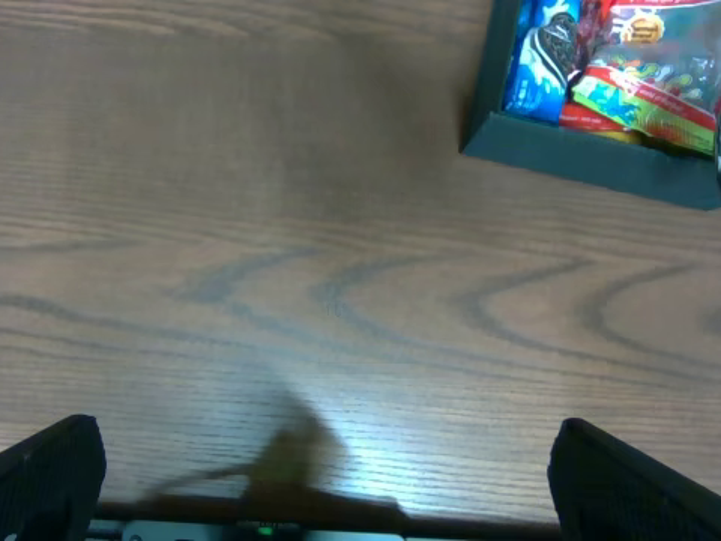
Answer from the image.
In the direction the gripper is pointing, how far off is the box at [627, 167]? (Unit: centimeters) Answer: It's 27.7 centimeters.
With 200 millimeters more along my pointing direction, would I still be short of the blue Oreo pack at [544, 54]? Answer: Yes.
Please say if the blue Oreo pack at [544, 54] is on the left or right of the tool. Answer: My answer: right.
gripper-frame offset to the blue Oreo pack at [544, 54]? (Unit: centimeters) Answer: The hand-frame displacement from the fingertips to the blue Oreo pack at [544, 54] is 14.5 centimeters to the right, 6.0 centimeters up and 27.4 centimeters forward.
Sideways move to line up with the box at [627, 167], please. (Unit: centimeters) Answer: Roughly 22.1 centimeters to the right for the box at [627, 167].
